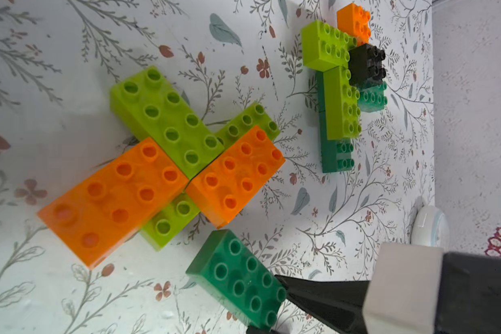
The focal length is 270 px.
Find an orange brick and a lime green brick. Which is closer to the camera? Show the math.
Orange brick: at (105, 209), depth ≈ 13.1 cm
Lime green brick: at (145, 99), depth ≈ 15.5 cm
Comparison: 13.1 < 15.5
Answer: orange brick
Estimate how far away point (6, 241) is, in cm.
13.1
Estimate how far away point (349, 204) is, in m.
0.337
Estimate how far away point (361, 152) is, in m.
0.359
